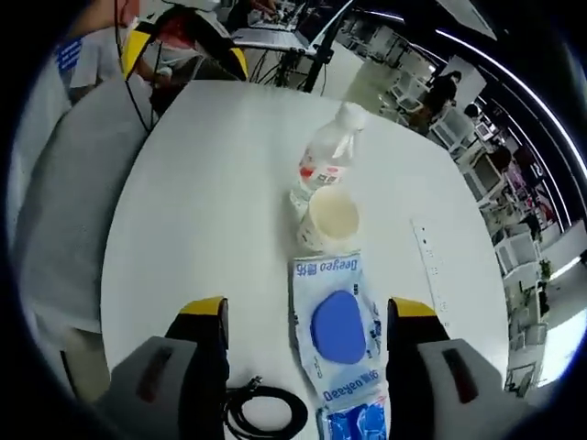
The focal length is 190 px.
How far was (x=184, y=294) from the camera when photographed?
0.19 metres

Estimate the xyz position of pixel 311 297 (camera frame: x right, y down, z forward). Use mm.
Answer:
(9, 110, 236)

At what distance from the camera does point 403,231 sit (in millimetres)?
362

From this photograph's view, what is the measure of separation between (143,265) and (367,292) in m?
0.32

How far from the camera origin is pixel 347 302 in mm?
241

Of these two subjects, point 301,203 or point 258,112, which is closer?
point 301,203

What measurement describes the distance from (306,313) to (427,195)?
0.47 meters

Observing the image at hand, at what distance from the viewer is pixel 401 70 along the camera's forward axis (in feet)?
7.14

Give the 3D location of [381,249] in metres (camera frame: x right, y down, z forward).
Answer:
(0.136, 0.065, 0.320)

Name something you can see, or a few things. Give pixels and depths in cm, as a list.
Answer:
- wipes pack (337, 325): 22.1 cm

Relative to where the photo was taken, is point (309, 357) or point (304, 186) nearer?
point (309, 357)

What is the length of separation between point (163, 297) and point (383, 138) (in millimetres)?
659

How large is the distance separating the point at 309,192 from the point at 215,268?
0.16 m

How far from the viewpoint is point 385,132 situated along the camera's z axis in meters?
0.58

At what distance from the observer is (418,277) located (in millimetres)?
316

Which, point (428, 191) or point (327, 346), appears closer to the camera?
point (327, 346)

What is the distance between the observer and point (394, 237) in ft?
1.13

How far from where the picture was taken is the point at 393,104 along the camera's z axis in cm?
281.2
